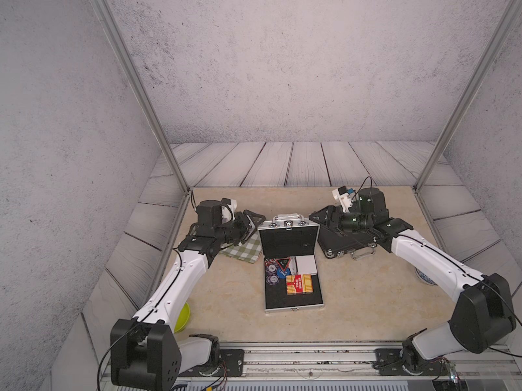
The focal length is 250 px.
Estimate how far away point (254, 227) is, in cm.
71.0
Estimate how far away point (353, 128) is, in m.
1.029
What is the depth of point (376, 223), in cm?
63.8
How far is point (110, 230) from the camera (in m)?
0.751
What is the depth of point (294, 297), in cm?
86.7
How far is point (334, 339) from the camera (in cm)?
79.6
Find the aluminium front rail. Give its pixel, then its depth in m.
(302, 364), 0.757 m
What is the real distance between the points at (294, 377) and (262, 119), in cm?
90.7
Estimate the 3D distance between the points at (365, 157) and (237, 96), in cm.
62.1
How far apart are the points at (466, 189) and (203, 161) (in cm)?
111.1
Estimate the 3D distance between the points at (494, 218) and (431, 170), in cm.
39.4
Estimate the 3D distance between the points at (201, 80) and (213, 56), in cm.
9.7
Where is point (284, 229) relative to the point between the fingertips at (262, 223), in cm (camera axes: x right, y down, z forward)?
7.0, 1.8, -1.1
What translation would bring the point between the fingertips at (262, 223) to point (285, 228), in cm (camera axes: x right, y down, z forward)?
7.4, 1.5, -1.2
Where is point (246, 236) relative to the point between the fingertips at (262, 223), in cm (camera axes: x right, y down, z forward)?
-3.8, 3.1, -8.2
